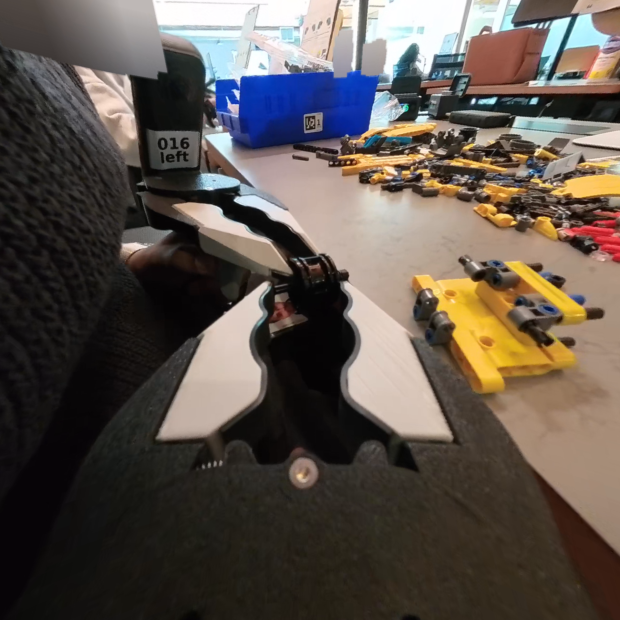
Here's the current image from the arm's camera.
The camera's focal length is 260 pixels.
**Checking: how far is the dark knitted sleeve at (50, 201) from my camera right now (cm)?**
6cm

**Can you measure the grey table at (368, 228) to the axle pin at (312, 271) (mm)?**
99mm

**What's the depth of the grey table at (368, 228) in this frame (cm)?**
21cm

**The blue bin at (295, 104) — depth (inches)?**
19in

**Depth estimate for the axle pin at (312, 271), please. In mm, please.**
134mm

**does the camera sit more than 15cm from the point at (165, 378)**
no

